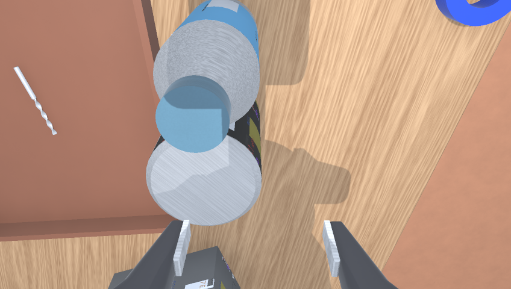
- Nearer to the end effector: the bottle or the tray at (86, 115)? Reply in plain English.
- The bottle is nearest.
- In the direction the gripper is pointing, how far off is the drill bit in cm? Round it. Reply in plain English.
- 18 centimetres or so.
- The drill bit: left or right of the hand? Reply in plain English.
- My answer: left.
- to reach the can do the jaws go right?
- no
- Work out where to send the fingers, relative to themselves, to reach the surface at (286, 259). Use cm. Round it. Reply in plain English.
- 3 centimetres to the right, 21 centimetres down and 19 centimetres forward to reach the surface at (286, 259).
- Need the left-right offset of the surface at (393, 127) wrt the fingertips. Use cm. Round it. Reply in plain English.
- Just about 12 centimetres to the right.
